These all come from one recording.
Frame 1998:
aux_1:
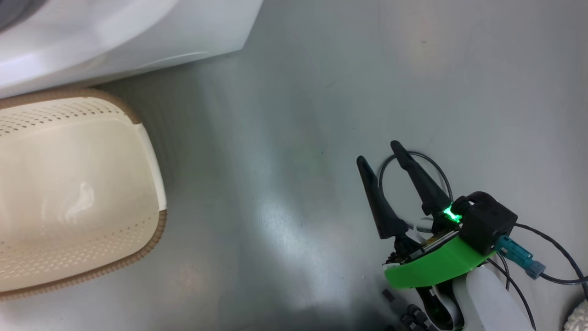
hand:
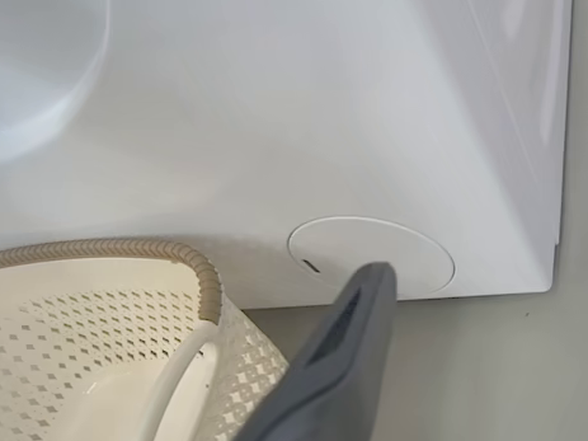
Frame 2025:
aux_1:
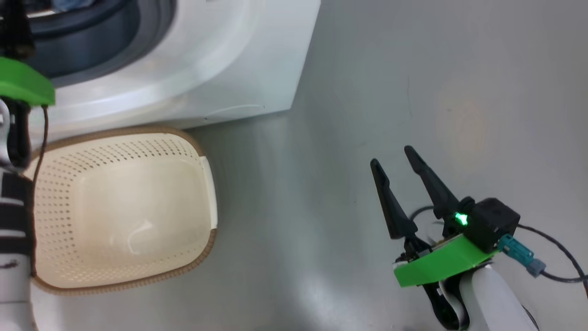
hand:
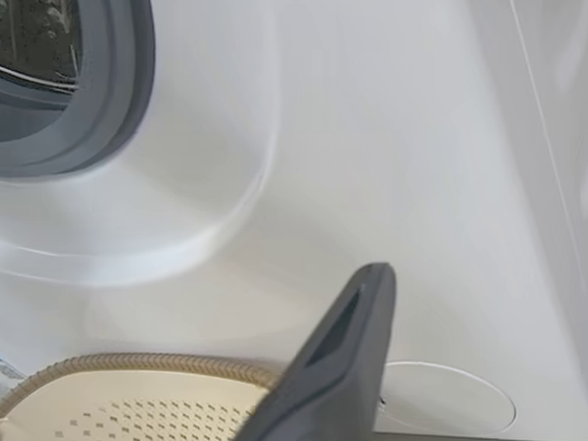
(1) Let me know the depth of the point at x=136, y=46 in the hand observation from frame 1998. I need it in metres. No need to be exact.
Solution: 0.29 meters
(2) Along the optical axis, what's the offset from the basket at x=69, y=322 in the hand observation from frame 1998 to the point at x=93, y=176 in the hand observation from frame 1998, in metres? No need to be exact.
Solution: -0.16 meters
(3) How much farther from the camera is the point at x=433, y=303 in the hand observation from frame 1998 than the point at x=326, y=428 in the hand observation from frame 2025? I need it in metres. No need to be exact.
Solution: 0.38 meters
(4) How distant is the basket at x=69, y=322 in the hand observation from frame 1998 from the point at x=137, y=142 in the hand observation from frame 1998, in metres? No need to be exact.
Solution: 0.25 meters
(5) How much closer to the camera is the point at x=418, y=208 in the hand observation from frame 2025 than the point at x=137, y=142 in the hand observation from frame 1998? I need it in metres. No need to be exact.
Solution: 0.07 meters
